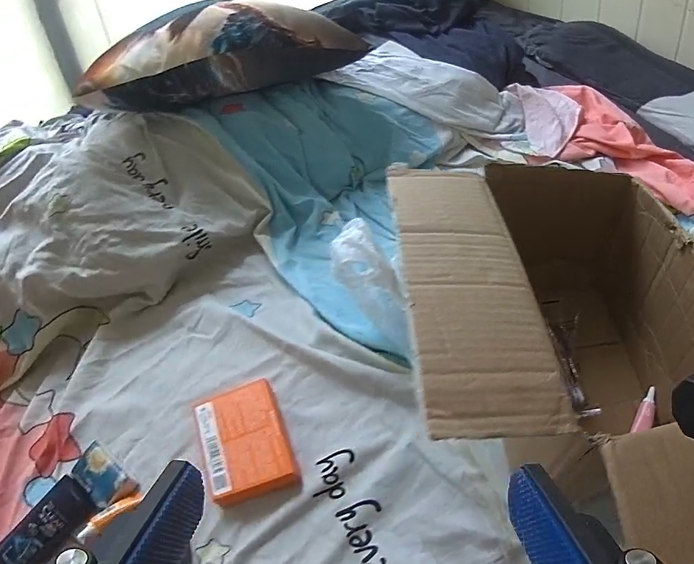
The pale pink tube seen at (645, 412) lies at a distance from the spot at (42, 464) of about 60.1 centimetres.
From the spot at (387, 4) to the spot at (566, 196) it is 56.9 centimetres.
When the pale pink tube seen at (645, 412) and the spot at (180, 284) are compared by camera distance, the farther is the spot at (180, 284).
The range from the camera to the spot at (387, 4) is 72.4 centimetres.
